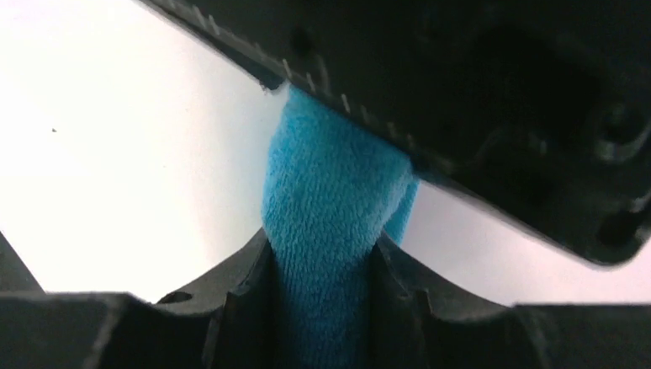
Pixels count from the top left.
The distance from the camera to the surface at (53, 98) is 12.1 centimeters.
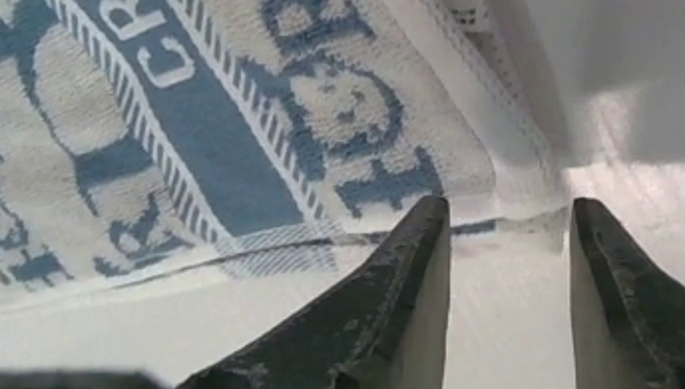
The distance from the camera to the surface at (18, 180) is 25.5 centimeters.
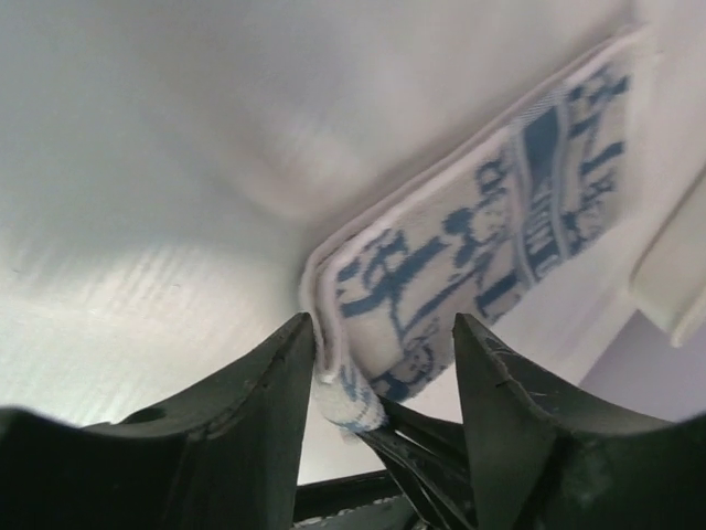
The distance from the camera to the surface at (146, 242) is 13.3 centimeters.
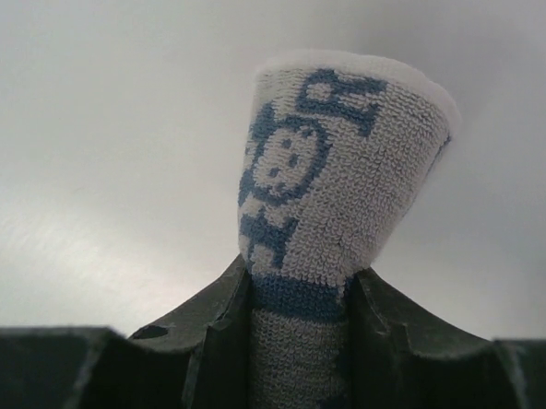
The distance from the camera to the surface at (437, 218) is 24.2 centimeters.
